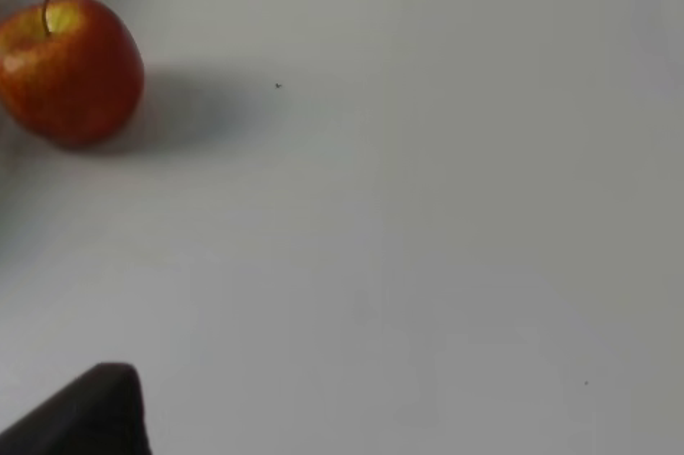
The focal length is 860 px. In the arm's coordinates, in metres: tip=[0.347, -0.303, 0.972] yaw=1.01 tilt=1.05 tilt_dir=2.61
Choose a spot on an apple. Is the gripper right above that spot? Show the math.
Apple: at (64, 61)
Going straight down, the gripper lands: below the picture
Offset right in the picture ≈ -0.217 m
Offset up in the picture ≈ 0.280 m
Picture right, in the arm's axes = (cos(yaw), sin(yaw)) = (cos(1.01), sin(1.01)) = (0.532, 0.847)
Picture up, in the arm's axes = (-sin(yaw), cos(yaw)) = (-0.847, 0.532)
Move = offset right * picture right + offset up * picture up = -0.217 * (0.532, 0.847) + 0.280 * (-0.847, 0.532) = (-0.353, -0.035) m
Goal = tip + move = (0.347, -0.303) + (-0.353, -0.035) = (-0.006, -0.338) m
Length of the move = sqrt((-0.353)^2 + (-0.035)^2) = 0.355 m
Lined up (within 0.02 m)? 0.355 >= 0.02, so no
